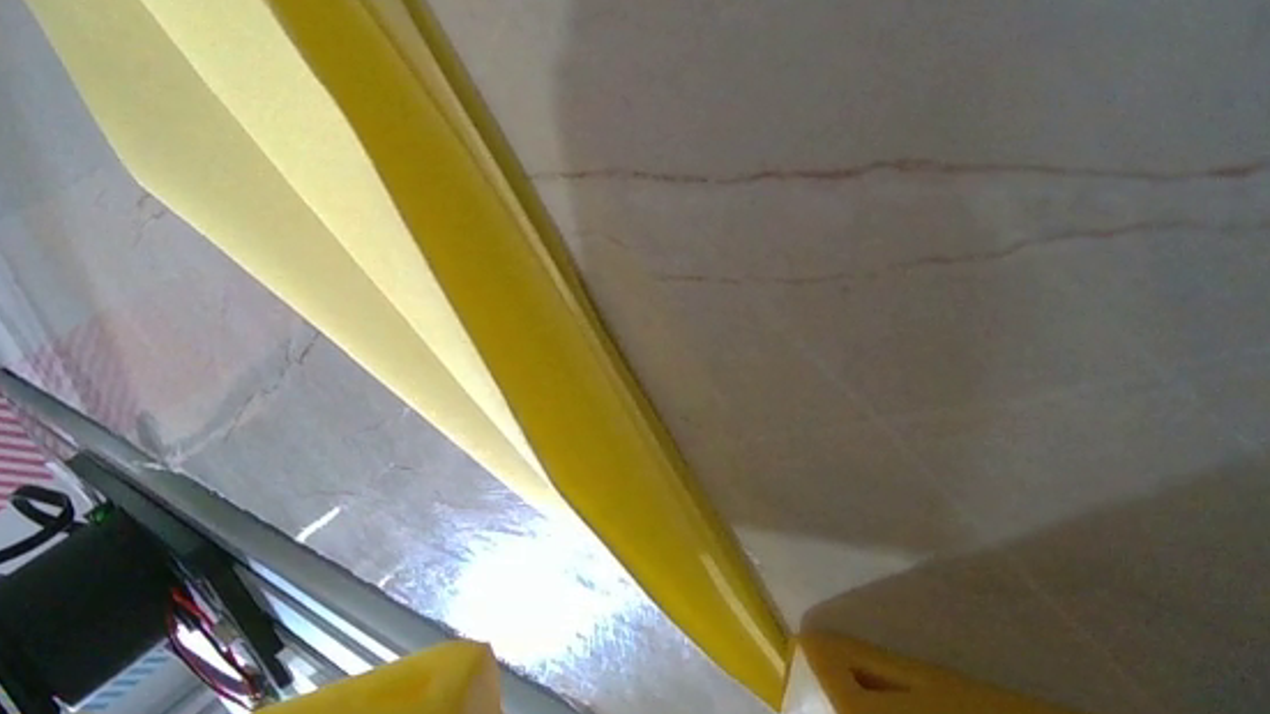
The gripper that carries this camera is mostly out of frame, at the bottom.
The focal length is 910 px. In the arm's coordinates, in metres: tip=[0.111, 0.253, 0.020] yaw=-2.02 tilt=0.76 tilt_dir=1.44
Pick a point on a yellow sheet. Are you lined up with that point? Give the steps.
Yellow sheet: at (247, 56)
Spot straight below the gripper: (685, 638)
Offset right in the image ~ -0.062 m
Offset up in the image ~ 0.050 m
Image right, in the arm's axes = (cos(yaw), sin(yaw)) = (cos(-2.02), sin(-2.02)) = (-0.434, -0.901)
Image up, in the arm's axes = (-sin(yaw), cos(yaw)) = (0.901, -0.434)
Move = offset right * image right + offset up * image up = -0.062 * (-0.434, -0.901) + 0.050 * (0.901, -0.434) = (0.072, 0.034) m
New position = tip + move = (0.111, 0.253) + (0.072, 0.034) = (0.183, 0.287) m
Distance to move = sqrt(0.072**2 + 0.034**2) = 0.080 m
Lined up (within 0.02 m)? 0.080 >= 0.02, so no
